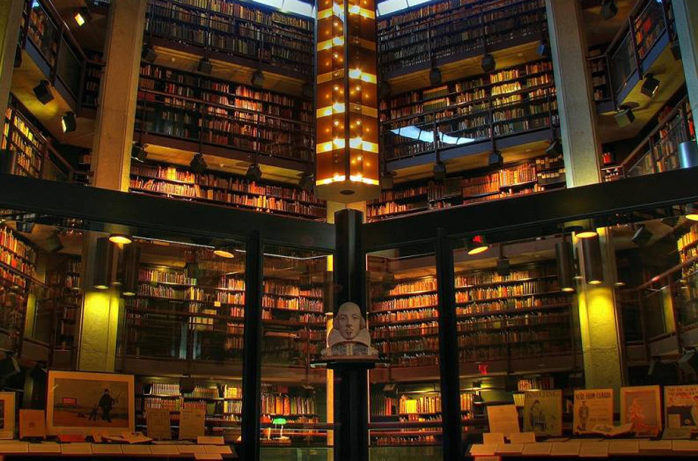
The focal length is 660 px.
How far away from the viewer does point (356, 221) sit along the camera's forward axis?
4.54 metres

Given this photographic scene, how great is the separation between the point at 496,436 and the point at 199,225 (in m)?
2.22

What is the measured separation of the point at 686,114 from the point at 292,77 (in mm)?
6742

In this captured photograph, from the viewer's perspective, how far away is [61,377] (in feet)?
12.0

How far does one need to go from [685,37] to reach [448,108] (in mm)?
4450

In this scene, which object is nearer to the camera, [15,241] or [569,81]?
[15,241]

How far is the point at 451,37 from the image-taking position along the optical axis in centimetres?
1209

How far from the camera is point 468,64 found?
1174cm

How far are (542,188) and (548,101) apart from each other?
4.66 feet

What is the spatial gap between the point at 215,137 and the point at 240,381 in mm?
7807

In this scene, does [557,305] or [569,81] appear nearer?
[557,305]

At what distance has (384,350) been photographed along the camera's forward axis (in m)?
4.33

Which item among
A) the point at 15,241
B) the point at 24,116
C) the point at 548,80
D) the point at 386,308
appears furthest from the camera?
the point at 548,80

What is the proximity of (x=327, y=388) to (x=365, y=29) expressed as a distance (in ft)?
11.7

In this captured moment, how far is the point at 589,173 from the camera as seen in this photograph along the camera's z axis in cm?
978

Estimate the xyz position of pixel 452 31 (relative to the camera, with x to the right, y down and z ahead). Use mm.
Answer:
(1895, -3644, 12055)

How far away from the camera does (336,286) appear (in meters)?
4.40

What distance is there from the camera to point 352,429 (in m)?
4.14

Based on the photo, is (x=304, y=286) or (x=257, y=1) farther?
(x=257, y=1)

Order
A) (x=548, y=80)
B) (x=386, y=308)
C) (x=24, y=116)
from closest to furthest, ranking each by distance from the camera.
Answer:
(x=386, y=308) → (x=24, y=116) → (x=548, y=80)

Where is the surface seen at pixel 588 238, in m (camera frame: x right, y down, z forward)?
(1.46, 0.05, 4.04)

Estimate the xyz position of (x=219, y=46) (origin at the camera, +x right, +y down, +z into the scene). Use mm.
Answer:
(-2300, -3271, 11719)

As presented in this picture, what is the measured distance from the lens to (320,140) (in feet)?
18.4
